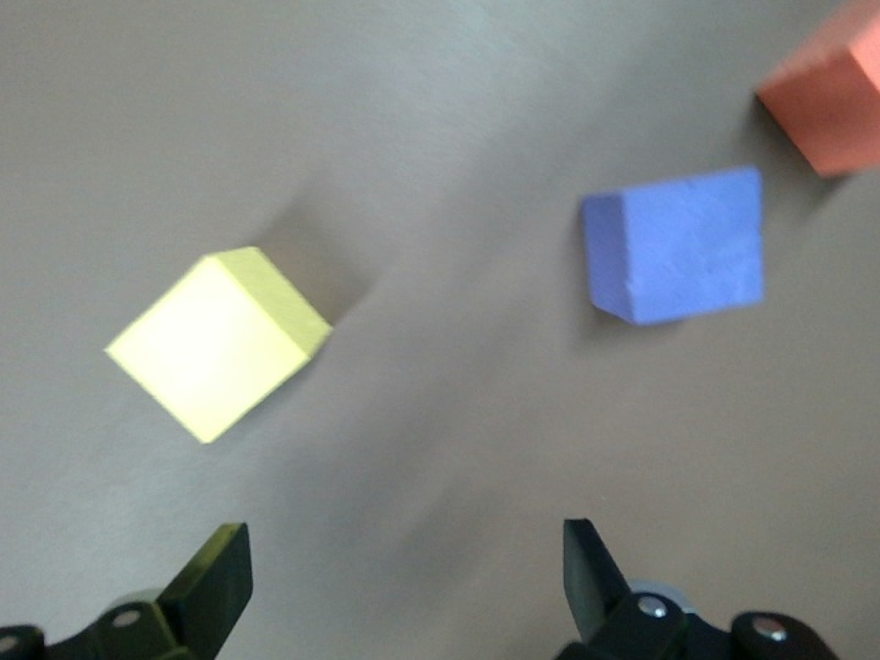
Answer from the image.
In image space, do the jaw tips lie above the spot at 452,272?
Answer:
no
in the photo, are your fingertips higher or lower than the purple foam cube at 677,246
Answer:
lower
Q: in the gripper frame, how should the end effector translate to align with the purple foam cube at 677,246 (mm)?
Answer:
right by 113 mm, up by 89 mm
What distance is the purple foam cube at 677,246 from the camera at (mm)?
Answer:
231 mm
